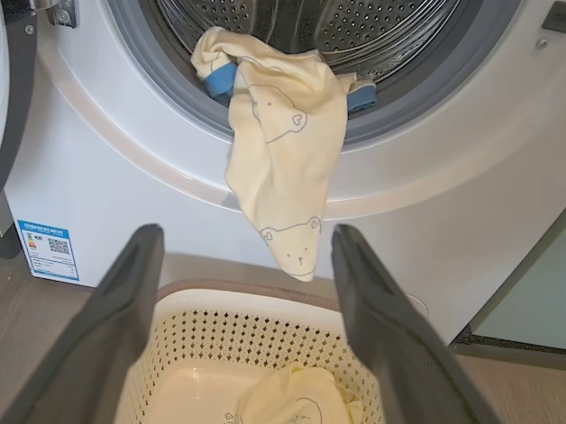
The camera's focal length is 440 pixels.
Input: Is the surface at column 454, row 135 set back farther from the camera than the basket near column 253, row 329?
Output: no
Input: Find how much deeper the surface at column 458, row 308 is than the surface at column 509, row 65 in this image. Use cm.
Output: around 21.4 centimeters
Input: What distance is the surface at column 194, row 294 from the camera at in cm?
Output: around 52.0 centimeters
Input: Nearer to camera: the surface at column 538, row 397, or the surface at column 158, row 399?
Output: the surface at column 158, row 399
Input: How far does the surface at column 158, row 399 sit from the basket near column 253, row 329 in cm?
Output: around 14.6 centimeters
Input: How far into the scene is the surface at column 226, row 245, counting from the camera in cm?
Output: around 53.3 centimeters
